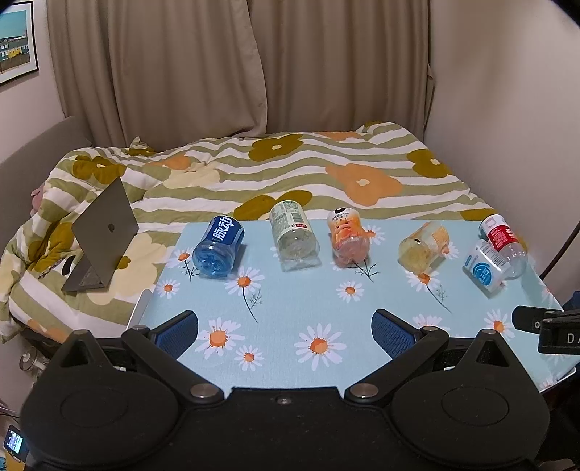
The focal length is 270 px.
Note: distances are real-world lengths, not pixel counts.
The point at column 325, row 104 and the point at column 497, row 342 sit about 1567 millimetres from each other.
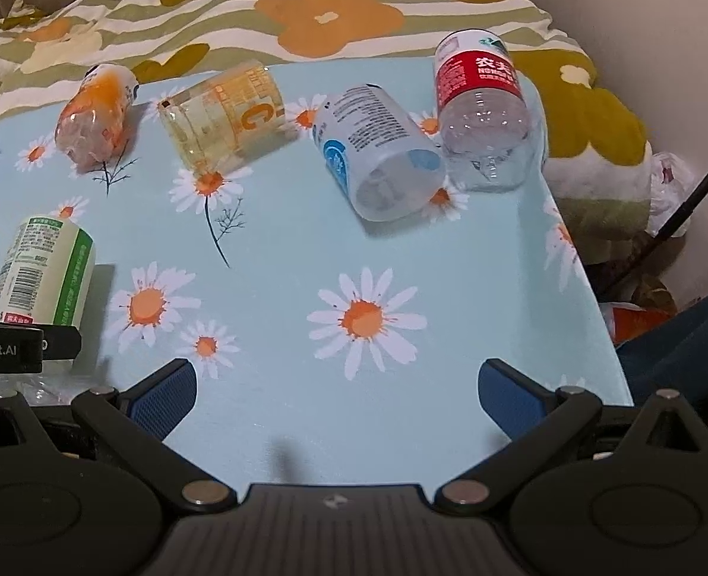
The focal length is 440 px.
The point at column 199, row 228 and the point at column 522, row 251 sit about 209 millimetres from each other.
